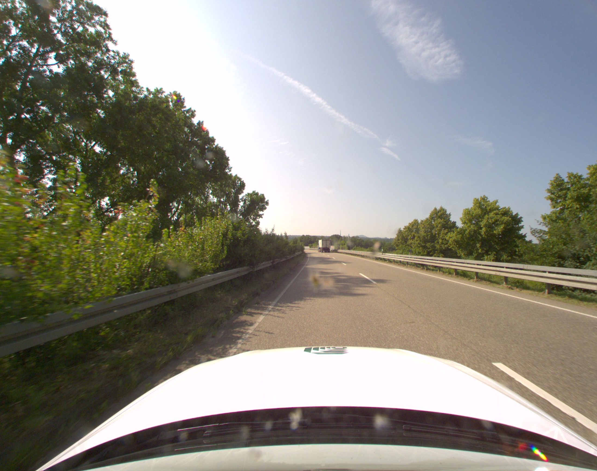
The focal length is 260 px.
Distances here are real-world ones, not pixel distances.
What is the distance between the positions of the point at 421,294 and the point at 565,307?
3442 millimetres

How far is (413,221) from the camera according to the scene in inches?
2203

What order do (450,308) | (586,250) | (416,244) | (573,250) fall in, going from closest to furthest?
(450,308)
(586,250)
(573,250)
(416,244)

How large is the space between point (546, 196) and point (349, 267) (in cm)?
1376

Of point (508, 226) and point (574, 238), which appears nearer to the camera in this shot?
point (574, 238)

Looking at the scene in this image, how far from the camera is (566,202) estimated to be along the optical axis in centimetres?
1438

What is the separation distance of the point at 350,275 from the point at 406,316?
847 cm

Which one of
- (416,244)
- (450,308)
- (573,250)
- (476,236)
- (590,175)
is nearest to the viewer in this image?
(450,308)

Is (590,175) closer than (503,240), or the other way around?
(590,175)

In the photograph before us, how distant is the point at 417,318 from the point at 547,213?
17.4 meters

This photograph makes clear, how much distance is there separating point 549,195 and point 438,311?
17.0 metres

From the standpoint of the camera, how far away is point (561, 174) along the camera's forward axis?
48.9 ft

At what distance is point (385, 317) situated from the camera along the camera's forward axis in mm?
5412

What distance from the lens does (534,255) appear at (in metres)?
9.82

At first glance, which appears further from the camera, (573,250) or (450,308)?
(573,250)

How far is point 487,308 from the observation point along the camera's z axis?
5792mm

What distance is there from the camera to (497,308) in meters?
5.82

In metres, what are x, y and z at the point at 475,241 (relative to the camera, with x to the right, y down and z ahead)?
(22.57, 0.69, 29.91)

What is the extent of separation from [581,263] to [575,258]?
263 millimetres

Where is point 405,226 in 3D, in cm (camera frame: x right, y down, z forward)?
(2562, -204, 5697)

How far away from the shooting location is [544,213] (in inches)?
614

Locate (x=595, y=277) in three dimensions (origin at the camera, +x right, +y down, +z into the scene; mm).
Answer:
(9800, 1334, 7368)

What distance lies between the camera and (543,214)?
1557 centimetres
